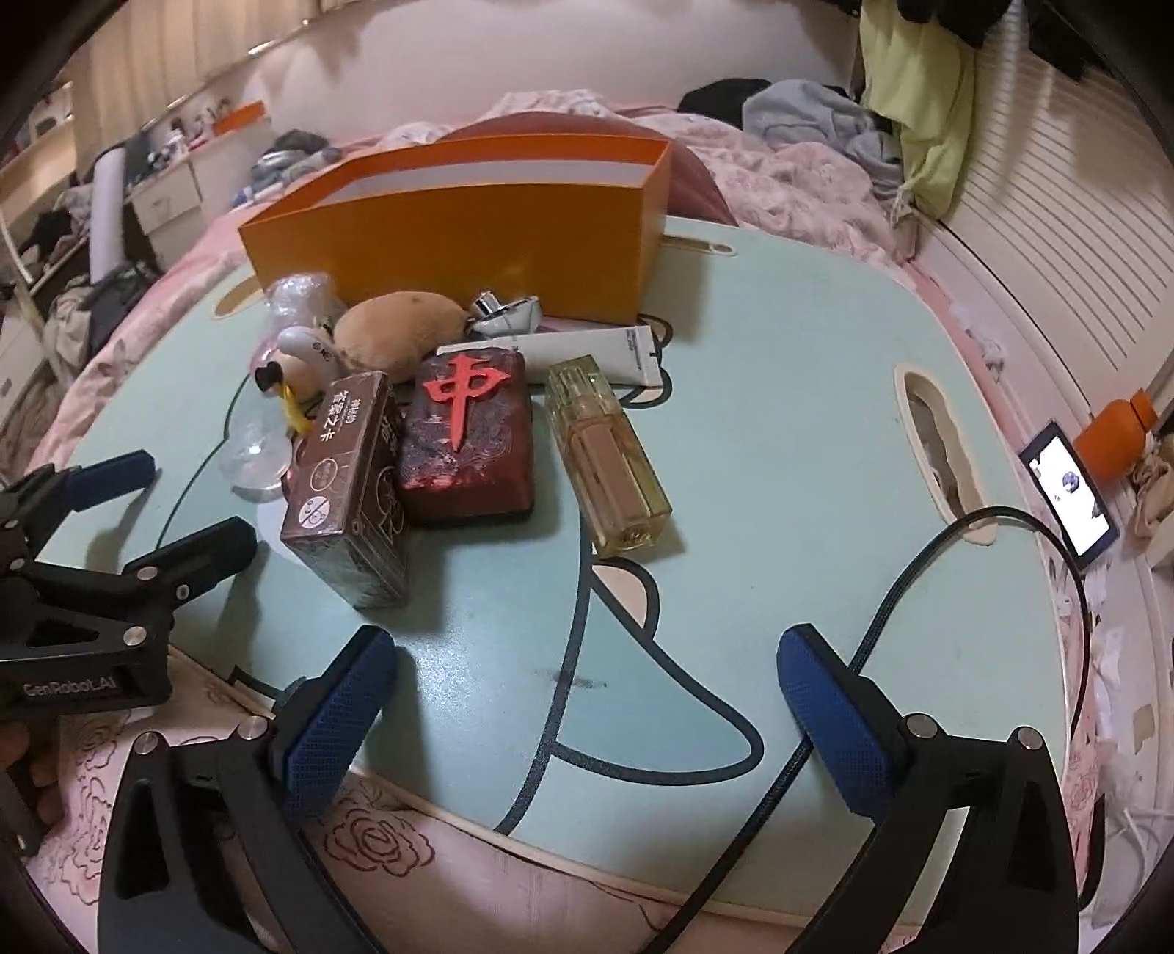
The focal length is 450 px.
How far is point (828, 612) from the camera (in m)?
0.12
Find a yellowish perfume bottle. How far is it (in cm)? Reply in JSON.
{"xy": [625, 508], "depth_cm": 12.1}
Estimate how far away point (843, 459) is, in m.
0.15
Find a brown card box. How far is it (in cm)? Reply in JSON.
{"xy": [344, 518], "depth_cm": 8.9}
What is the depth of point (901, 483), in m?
0.14
